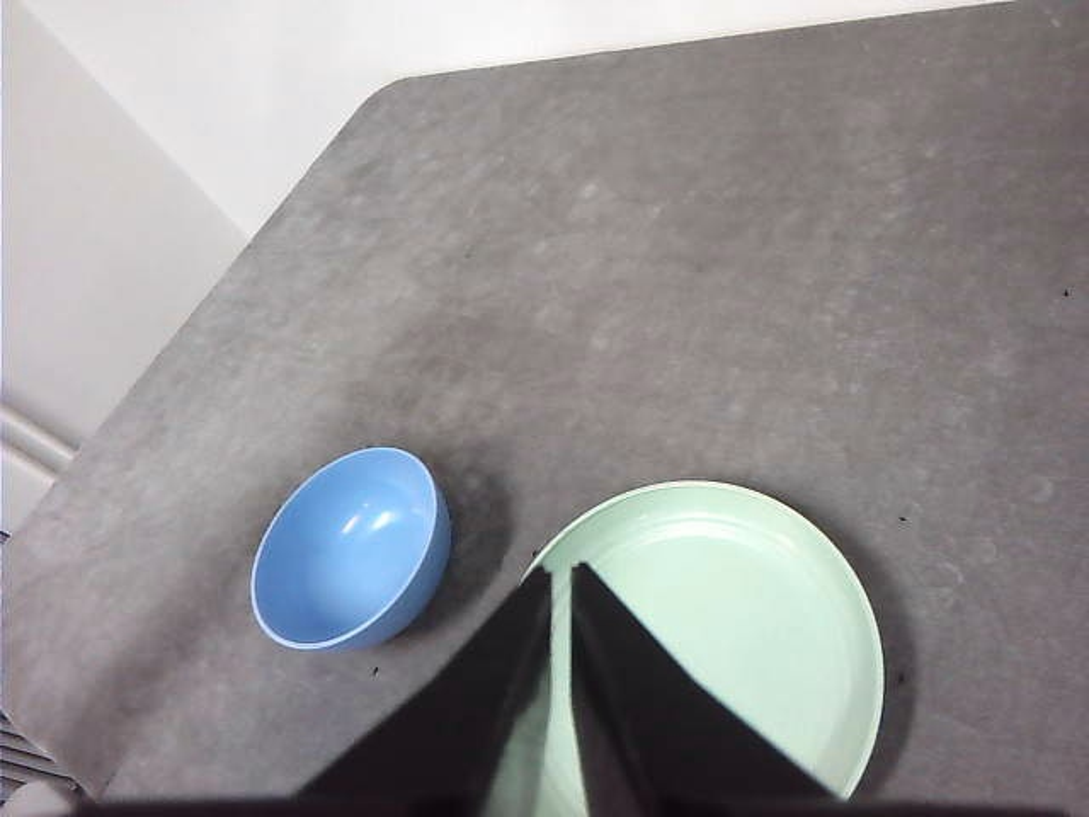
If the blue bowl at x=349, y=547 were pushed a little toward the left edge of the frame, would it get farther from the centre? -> yes
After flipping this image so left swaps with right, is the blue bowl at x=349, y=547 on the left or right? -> right
